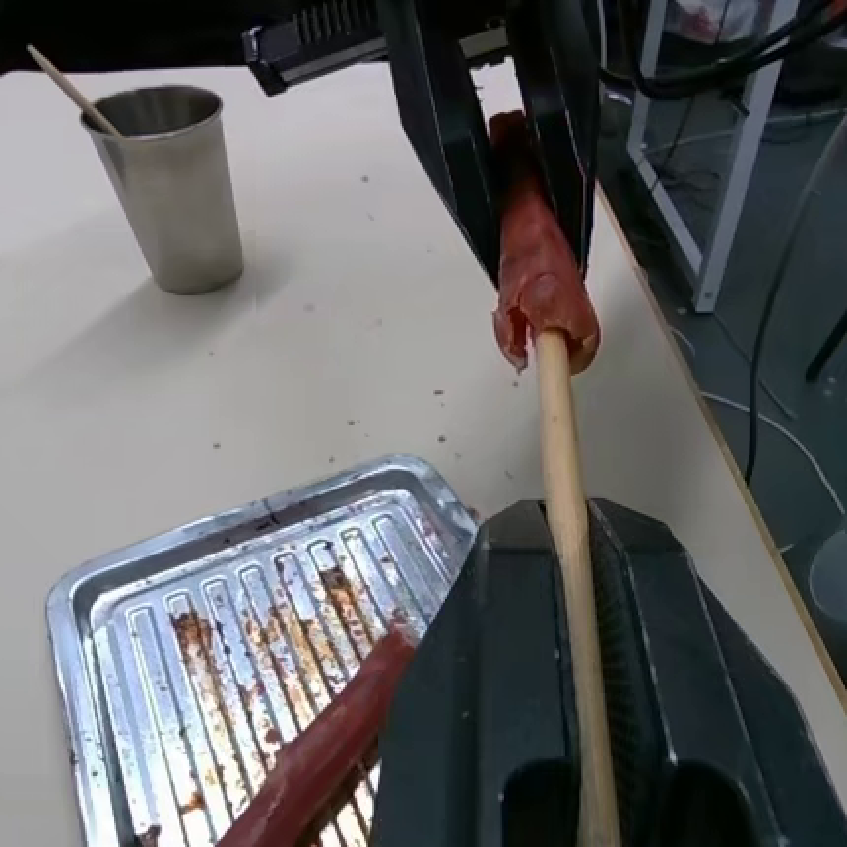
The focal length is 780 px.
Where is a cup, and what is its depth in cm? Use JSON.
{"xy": [174, 186], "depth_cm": 35.9}
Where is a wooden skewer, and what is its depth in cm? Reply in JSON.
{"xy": [564, 493], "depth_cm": 9.3}
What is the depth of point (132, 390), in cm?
34.1
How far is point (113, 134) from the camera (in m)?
0.34
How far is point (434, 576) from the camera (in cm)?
25.8
